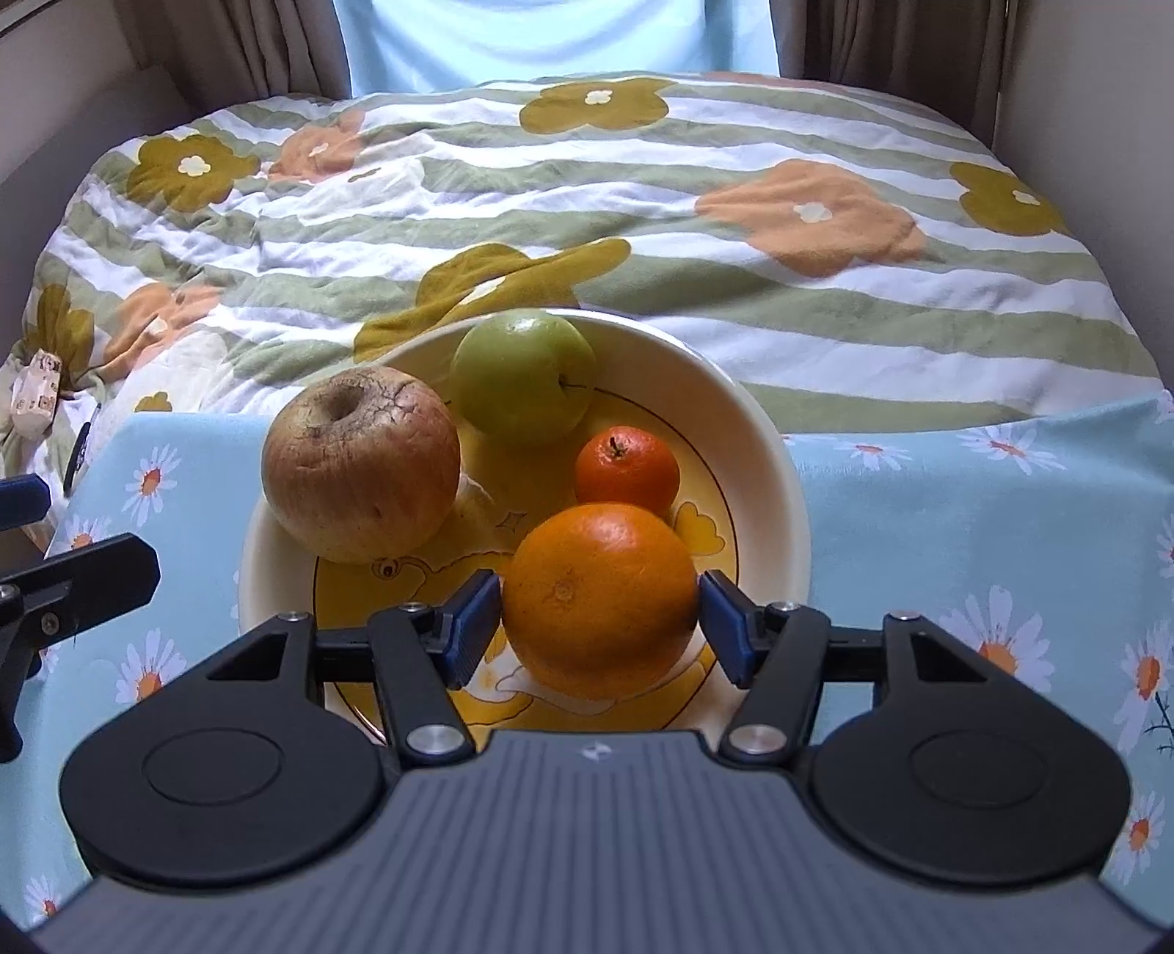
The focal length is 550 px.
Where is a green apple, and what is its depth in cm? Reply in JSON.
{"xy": [523, 369], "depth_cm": 19.3}
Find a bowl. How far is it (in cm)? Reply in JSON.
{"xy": [739, 514], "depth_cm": 18.9}
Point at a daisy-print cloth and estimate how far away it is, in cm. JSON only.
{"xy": [1029, 538], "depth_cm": 18.0}
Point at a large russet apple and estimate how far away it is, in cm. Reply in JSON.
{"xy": [360, 459], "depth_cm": 15.7}
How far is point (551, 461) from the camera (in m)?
0.21
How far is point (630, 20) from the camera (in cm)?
103.5
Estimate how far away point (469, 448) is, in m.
0.23
